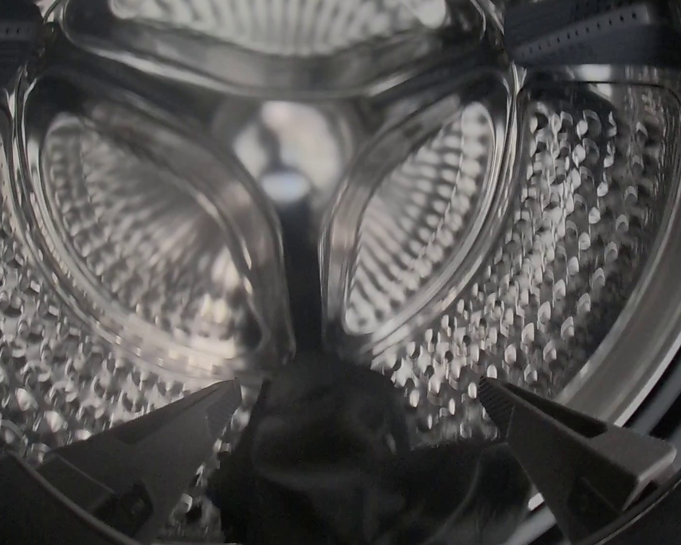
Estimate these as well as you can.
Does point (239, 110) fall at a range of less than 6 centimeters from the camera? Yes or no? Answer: No.
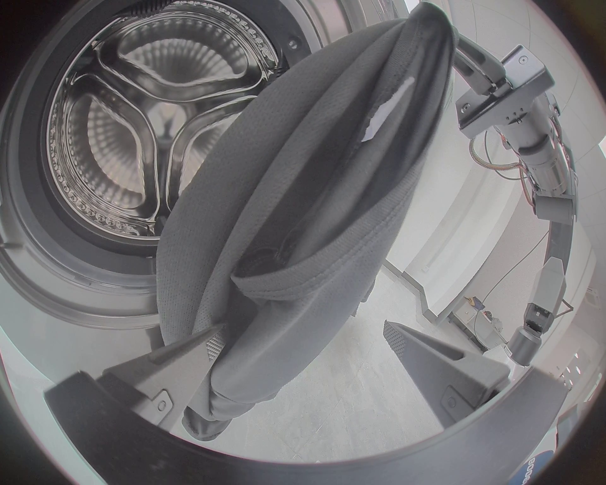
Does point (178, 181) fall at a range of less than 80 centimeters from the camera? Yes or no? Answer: Yes.
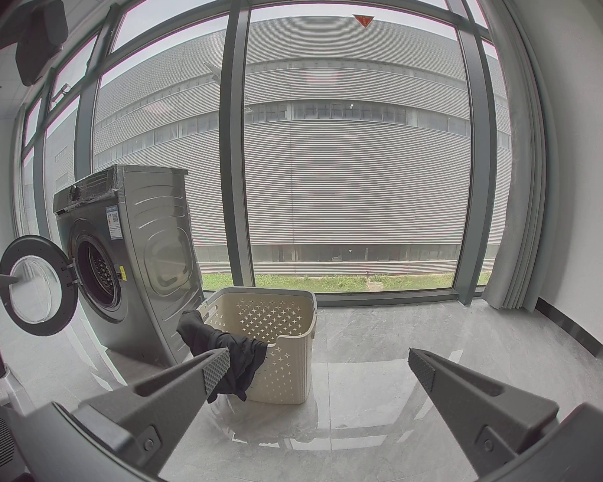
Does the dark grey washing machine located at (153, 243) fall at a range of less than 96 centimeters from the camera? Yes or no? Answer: Yes.
